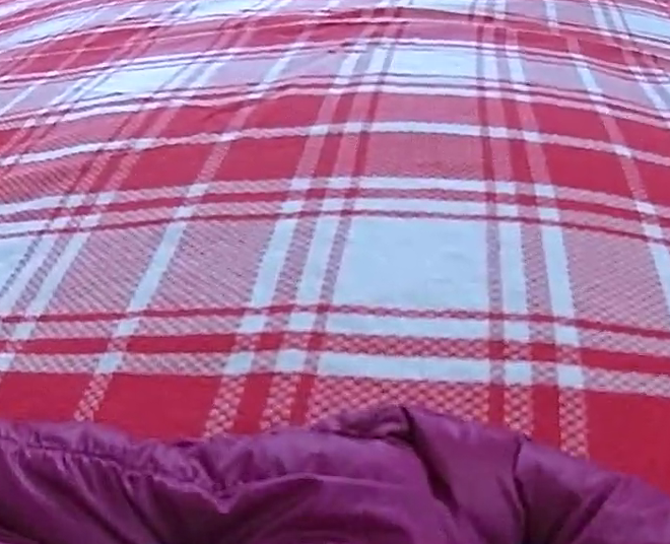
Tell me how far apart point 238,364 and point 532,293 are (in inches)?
3.31

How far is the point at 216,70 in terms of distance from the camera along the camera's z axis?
0.328 m

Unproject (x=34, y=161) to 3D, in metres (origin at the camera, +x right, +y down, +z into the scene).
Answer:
(-0.137, -0.056, 0.264)

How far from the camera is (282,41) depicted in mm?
361

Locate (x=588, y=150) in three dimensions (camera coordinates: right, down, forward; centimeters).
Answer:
(10.2, -5.3, 24.0)

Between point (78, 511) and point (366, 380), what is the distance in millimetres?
74

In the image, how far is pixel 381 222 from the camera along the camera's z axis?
7.94 inches

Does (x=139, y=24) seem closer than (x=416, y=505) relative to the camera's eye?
No

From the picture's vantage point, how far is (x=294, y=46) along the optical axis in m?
0.351

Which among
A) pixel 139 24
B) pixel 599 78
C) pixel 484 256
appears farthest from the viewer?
pixel 139 24

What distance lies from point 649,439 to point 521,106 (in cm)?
18.4

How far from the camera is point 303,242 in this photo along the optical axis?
196 millimetres

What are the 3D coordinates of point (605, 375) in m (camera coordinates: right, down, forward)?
(0.069, 0.024, 0.148)

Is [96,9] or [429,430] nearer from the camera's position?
[429,430]

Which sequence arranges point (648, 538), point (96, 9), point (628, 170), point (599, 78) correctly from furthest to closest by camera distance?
point (96, 9)
point (599, 78)
point (628, 170)
point (648, 538)

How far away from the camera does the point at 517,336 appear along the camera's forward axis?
0.523 feet

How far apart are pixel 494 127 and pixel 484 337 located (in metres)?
0.127

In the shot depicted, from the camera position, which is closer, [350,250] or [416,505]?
[416,505]

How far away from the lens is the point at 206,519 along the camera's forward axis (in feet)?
0.354

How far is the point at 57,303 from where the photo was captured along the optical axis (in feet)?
0.600

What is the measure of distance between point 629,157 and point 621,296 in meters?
0.096

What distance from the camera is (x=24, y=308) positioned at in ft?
0.600
